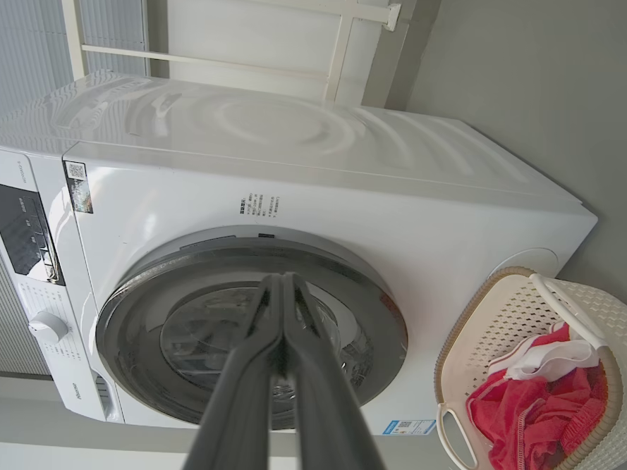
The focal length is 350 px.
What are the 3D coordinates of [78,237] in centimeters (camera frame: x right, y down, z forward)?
(-30.3, 0.2, 41.3)

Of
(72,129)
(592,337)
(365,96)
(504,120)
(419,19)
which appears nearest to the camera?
(592,337)

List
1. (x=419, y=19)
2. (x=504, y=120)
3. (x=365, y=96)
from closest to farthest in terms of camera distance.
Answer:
(x=504, y=120), (x=419, y=19), (x=365, y=96)

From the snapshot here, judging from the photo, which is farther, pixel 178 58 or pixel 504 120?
pixel 178 58

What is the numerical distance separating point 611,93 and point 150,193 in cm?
66.3

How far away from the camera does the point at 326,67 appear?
1.219 m

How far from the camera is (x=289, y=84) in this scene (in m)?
1.240

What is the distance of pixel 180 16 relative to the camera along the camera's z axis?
1063mm

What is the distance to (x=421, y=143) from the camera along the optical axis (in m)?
0.637

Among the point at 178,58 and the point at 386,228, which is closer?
the point at 386,228

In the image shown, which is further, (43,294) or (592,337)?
(43,294)

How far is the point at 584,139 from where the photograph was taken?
1.927ft

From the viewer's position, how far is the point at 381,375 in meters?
0.537

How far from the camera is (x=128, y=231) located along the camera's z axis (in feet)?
1.362

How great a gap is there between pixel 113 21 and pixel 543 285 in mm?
1305

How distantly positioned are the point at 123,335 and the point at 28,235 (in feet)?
0.597

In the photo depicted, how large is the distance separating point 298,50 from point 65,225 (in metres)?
1.014

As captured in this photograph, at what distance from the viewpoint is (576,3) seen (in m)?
0.628

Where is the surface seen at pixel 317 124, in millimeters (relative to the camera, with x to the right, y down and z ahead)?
(4, -191, 617)

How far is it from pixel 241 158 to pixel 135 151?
0.133 meters

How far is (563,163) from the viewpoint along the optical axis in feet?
2.031

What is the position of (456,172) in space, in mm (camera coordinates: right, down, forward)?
(207, -90, 540)

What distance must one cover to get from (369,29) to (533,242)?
948 millimetres
